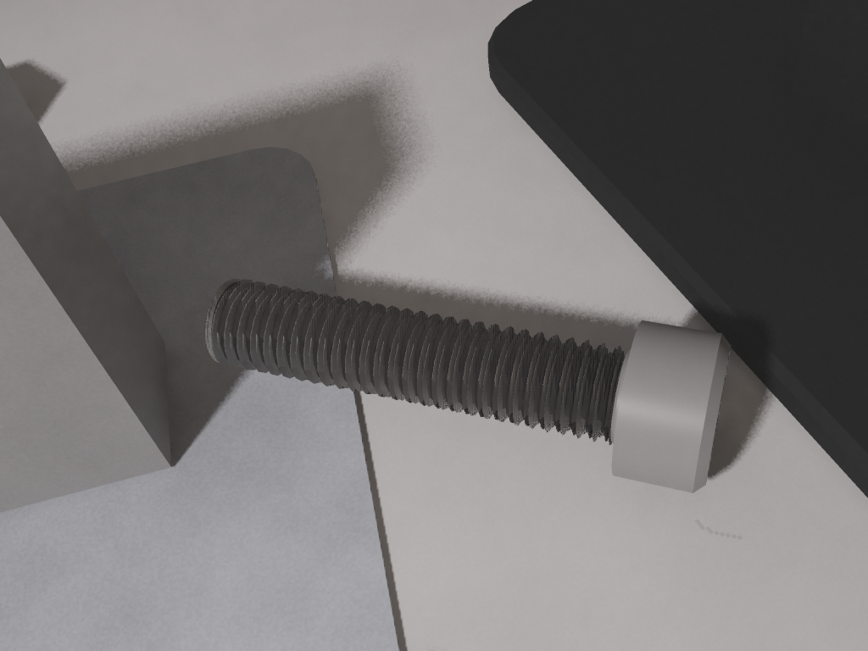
The camera depth at the bolt located at (492, 371) is 19.1cm.
Seen from the camera, point (585, 176) lies at a depth of 24.7cm.
Looking through the camera, point (264, 504) is about 20.4cm away.
Judging by eye, point (835, 370) is 19.6cm from the camera.
The distance separating the bolt located at (492, 371) and point (501, 385) is roughly 0.3cm.
Seen from the camera, point (110, 307) lies at a depth of 19.8cm.
